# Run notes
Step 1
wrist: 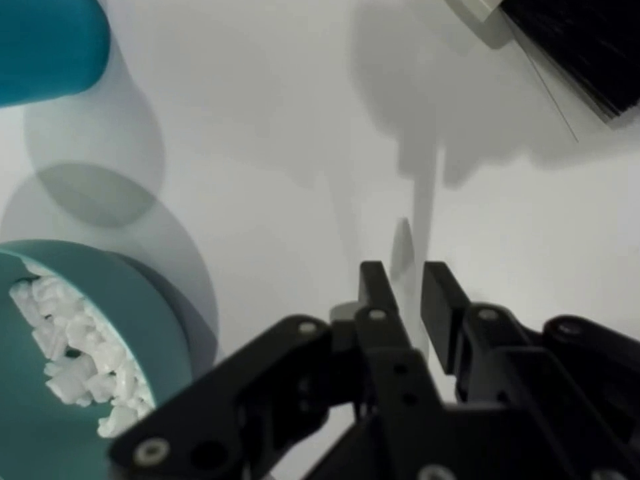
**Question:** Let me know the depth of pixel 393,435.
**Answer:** ~7.8 centimeters

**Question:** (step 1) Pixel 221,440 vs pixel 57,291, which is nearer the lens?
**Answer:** Pixel 221,440

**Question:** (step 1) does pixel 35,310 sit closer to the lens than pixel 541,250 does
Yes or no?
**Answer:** No

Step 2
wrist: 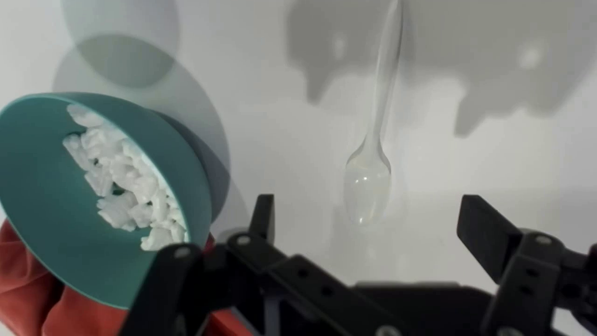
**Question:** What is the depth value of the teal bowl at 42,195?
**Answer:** ~28.0 centimeters

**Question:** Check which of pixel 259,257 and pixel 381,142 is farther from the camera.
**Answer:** Pixel 381,142

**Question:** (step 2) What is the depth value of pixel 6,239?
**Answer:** ~31.5 centimeters

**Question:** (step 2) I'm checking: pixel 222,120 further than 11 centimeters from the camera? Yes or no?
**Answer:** Yes

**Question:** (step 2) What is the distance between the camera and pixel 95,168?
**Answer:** ~29.0 centimeters

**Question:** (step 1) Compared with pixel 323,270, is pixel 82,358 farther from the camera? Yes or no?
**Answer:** Yes

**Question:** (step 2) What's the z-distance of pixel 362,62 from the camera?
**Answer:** ~21.4 centimeters

